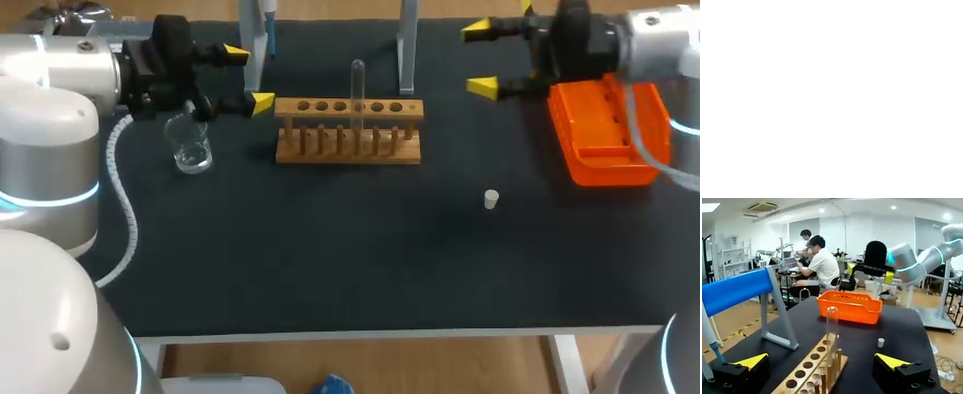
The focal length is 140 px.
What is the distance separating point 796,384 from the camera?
23.8 centimetres

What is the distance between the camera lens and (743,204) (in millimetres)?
2678

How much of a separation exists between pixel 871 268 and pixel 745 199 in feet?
12.360

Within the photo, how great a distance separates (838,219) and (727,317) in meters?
4.957

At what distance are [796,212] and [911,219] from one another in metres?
4.065

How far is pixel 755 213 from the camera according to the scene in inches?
145.18

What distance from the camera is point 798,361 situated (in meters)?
0.389

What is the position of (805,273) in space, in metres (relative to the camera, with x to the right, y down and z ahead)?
(-0.399, -0.336, 2.074)

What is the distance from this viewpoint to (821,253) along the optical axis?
205.9 centimetres

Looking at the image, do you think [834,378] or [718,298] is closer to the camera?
[718,298]

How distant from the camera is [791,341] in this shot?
43.9 cm

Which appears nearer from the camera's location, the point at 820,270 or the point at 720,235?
the point at 820,270

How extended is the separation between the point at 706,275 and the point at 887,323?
19.835ft

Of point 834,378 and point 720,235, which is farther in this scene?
point 720,235

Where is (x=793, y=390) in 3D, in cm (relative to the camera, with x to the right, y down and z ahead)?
(-6.7, 16.6, 20.7)

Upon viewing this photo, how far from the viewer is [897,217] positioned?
4.252 metres

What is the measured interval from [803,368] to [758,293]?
0.744ft

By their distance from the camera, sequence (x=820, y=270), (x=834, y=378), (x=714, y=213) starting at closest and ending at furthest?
(x=834, y=378)
(x=820, y=270)
(x=714, y=213)

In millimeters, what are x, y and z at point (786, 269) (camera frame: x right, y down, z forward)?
(-733, -440, 2223)

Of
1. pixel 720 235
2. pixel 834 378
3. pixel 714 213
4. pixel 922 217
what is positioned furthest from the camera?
pixel 922 217

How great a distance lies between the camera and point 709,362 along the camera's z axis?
315 millimetres

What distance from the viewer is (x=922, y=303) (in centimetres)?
296.4

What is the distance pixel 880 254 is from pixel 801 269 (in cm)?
179.9
